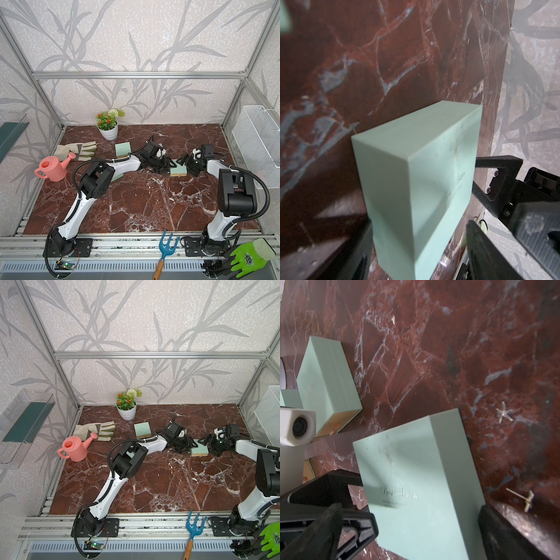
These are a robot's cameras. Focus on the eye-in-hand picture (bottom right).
Taken left-right from the claw, the star earring at pixel (504, 414) is located 5.6 cm to the right.
Along the gripper's pointing direction, the star earring at pixel (504, 414) lies ahead of the fingertips by 2.3 cm.
Viewed through the wrist-mounted camera, the star earring at pixel (504, 414) is displaced vertically from the gripper's boresight by 5.0 cm up.
